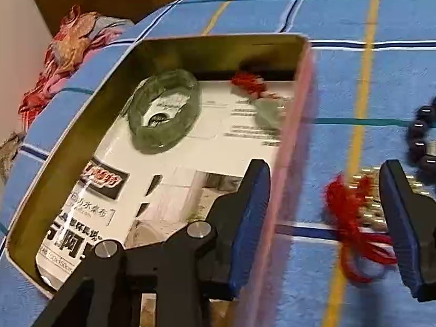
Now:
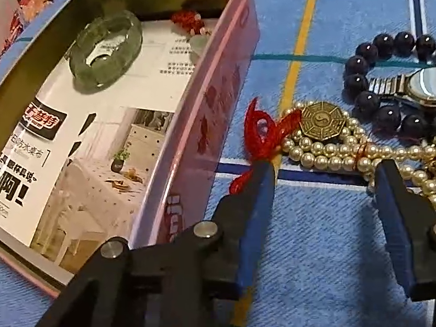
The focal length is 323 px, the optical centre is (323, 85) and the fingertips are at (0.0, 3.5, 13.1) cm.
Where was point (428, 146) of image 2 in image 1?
out of view
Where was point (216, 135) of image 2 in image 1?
[292, 200]
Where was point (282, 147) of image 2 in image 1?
[355, 211]
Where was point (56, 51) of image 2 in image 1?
[112, 108]
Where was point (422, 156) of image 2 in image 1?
out of view
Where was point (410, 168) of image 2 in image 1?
out of view
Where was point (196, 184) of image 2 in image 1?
[279, 251]
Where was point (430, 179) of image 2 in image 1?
out of view
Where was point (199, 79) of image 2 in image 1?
[280, 156]
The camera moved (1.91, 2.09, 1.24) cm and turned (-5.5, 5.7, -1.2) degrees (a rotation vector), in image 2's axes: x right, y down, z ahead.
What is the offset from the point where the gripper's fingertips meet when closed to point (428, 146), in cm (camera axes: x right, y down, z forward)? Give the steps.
Same point in image 1: out of view, so can't triangulate
Depth ~ 14.1 cm
Right of the camera ~ 4.8 cm
Down from the camera ~ 2.8 cm
From the fingertips = (right, down, depth) - fingertips = (4.8, 2.8, 14.1) - (0.0, 3.5, 13.1) = (4.8, -0.7, 1.0) cm
Would closing now pinch that exact spot? maybe
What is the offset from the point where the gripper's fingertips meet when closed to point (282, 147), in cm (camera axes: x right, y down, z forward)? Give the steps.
Same point in image 1: (355, 211)
Lens distortion: small
With the camera's turn undone = (355, 211) rotated by (5.5, -5.7, 1.2) degrees = (320, 176)
Shift in x = 320 - 282 = 38 px
Pixels from centre = 320 - 323 = -3 px
Depth = (focal length * move right - pixels from centre * move ahead) / shift = (323 * 1.91 - (-3) * 1.24) / 38 = (616.93 - (-3.72)) / 38 = 620.65 / 38 = 16.3 cm
Right of the camera = (x - centre x) * depth / focal length = (282 - 323) * 16.3 / 323 = -2.1 cm
Down from the camera = (y - centre y) * depth / focal length = (147 - 85) * 16.3 / 323 = 3.1 cm
From the fingertips = (right, down, depth) - fingertips = (-2.1, 3.1, 16.3) - (0.0, 3.5, 13.1) = (-2.1, -0.4, 3.2) cm
Would closing now pinch that exact spot? no
